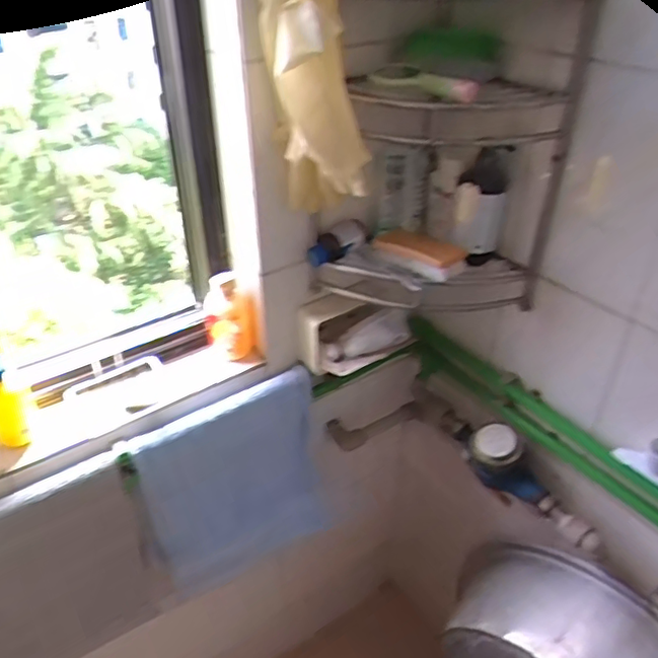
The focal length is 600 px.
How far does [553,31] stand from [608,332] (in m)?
0.38

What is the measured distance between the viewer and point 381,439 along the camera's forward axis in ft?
4.59

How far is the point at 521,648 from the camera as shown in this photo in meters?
0.97

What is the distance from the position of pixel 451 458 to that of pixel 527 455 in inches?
13.15

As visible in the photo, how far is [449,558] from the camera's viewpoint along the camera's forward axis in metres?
1.41

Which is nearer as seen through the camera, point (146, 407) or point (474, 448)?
point (146, 407)

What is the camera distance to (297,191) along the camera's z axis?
2.657 feet

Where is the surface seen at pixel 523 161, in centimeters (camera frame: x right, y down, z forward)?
(27.1, -23.3, 82.6)

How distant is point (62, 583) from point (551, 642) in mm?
768

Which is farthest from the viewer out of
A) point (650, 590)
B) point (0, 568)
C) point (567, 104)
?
point (650, 590)

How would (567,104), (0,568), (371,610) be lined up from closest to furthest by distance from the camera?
(567,104), (0,568), (371,610)

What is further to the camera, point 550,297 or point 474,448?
point 474,448

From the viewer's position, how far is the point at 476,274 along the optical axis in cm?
96.5

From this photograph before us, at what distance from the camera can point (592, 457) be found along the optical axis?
883mm

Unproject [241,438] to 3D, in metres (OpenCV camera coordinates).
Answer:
(-0.143, 0.179, 0.976)

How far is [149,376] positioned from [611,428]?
0.70 m

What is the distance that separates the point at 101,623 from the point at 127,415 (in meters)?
0.38

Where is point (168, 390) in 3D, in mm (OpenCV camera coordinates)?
(-247, 95, 918)

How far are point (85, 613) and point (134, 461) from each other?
306 millimetres

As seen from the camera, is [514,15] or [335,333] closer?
[514,15]

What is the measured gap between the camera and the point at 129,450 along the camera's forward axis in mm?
853

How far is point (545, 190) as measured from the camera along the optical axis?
79.5 centimetres

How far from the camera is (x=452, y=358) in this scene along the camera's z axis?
1.09m
